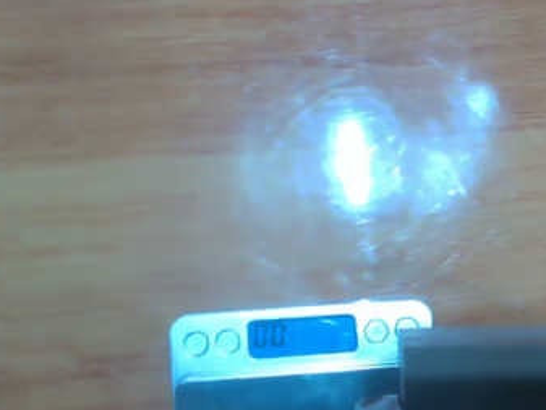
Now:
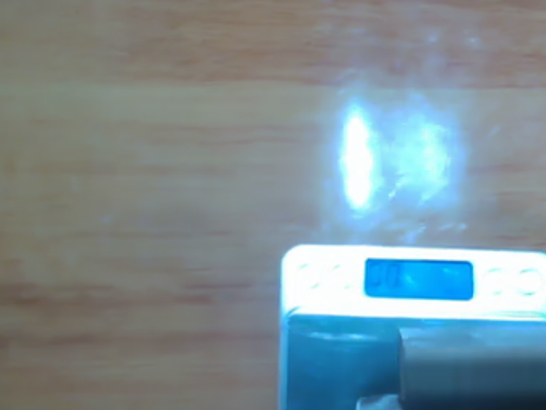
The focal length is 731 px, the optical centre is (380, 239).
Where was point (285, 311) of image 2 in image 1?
[175, 381]
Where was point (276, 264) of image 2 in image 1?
[166, 335]
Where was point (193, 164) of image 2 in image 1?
[77, 242]
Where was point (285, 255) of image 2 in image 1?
[173, 326]
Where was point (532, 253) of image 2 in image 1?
[408, 300]
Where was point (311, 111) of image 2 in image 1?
[189, 180]
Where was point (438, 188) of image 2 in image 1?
[317, 246]
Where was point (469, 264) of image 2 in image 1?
[350, 317]
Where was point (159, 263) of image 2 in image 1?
[52, 342]
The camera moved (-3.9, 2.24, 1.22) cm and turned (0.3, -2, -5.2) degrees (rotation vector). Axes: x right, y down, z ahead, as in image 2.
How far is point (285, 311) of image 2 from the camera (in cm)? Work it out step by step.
Same point in image 1: (175, 381)
Lens distortion: small
Without the rotation = (175, 381) rotated by (-0.3, 2, 5.2) degrees = (190, 366)
Shift in x = 190 − 285 = -95 px
Pixels from centre = 190 − 380 = -190 px
Depth = (focal length × move right − pixels from centre × move ahead) ÷ shift = (731 × (-3.9) − (-190) × 1.22) ÷ (-95) = (-2850.9 − (-231.8)) ÷ (-95) = -2619.1 ÷ (-95) = 27.6 cm
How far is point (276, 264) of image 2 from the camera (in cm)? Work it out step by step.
Same point in image 1: (166, 335)
Lens distortion: small
Without the rotation = (166, 335) rotated by (-0.3, 2, 5.2) degrees = (185, 319)
Shift in x = 185 − 276 = -91 px
Pixels from centre = 185 − 380 = -195 px
Depth = (focal length × move right − pixels from centre × move ahead) ÷ shift = (731 × (-3.9) − (-195) × 1.22) ÷ (-91) = (-2850.9 − (-237.9)) ÷ (-91) = -2613 ÷ (-91) = 28.7 cm
